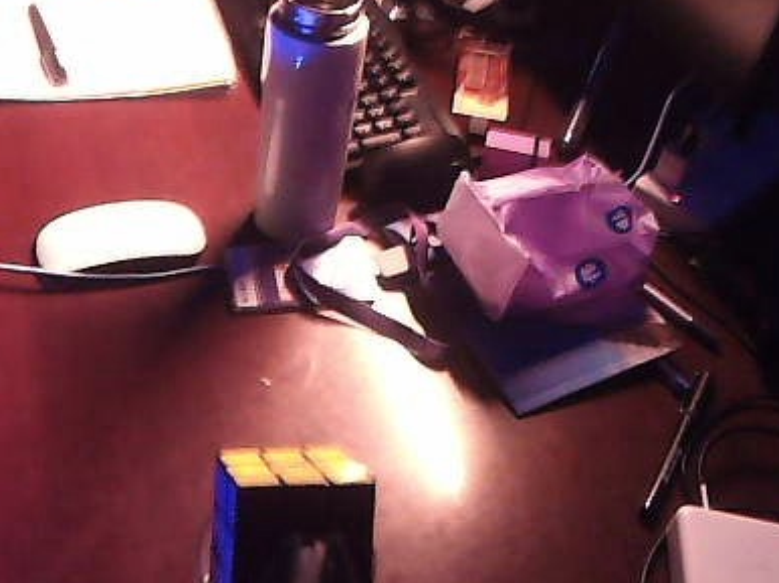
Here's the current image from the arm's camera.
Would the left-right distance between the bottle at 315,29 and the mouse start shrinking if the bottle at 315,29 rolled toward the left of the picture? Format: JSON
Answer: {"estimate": "yes"}
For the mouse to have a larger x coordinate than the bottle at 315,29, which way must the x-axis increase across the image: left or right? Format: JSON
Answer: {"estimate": "left"}
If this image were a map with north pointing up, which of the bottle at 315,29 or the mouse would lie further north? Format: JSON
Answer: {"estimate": "the bottle"}
